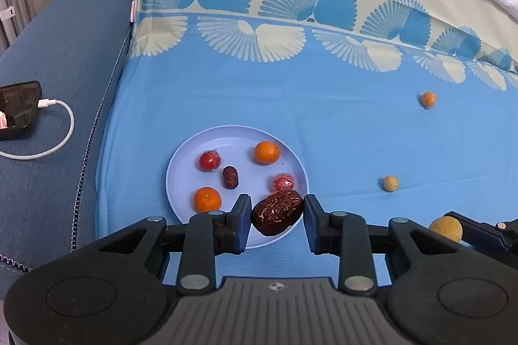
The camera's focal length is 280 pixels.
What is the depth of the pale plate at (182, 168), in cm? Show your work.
Actual size ≈ 19.5 cm
Opposite edges: (165, 182), (294, 153)
Apparent size = sqrt((294 - 165)^2 + (182 - 153)^2) = 132 px
Depth = focal length * actual size / apparent size = 280 * 19.5 / 132 = 41.4 cm
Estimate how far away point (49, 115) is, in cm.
23.9
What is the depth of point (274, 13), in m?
0.671
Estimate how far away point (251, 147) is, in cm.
43.7
